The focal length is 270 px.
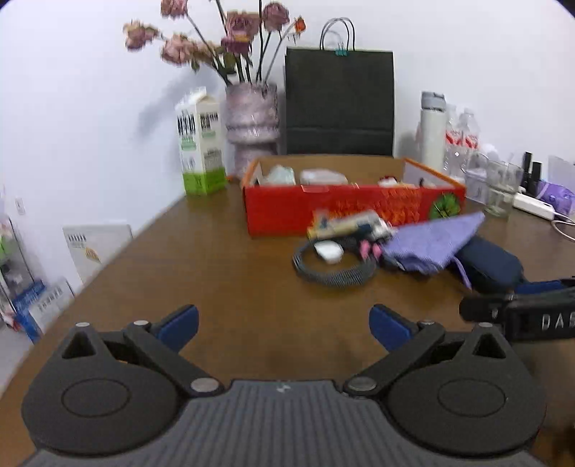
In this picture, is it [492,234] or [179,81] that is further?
[179,81]

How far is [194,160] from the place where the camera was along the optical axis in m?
0.520

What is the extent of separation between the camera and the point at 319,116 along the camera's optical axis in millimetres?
552

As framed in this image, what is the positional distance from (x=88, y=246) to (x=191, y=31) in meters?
0.887

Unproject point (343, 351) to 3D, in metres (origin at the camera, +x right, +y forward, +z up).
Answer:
(0.043, 0.184, -0.082)

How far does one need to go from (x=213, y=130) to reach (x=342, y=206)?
0.347 m

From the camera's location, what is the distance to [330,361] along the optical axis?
0.177m

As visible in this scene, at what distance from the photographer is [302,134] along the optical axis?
22.49 inches

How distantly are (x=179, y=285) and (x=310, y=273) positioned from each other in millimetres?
136

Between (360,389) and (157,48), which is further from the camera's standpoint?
(157,48)

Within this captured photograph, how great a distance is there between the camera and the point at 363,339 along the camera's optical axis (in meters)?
0.193

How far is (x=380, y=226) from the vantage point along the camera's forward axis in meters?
0.326

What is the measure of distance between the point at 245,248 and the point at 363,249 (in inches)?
5.60

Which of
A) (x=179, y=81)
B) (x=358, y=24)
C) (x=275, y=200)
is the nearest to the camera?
(x=275, y=200)

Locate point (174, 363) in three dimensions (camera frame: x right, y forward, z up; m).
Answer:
(-0.032, 0.067, -0.035)

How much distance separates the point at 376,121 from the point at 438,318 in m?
0.481

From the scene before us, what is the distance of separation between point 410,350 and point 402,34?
0.783 m

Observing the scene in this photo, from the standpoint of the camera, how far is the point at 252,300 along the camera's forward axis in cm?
24.4

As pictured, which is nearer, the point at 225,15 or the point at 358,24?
the point at 225,15

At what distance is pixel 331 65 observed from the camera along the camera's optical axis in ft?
1.651

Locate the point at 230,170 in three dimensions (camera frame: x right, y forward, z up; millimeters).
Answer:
(-150, 713, 194)

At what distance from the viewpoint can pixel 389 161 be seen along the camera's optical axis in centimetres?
52.5

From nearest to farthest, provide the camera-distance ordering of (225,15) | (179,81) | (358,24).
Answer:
(225,15), (358,24), (179,81)
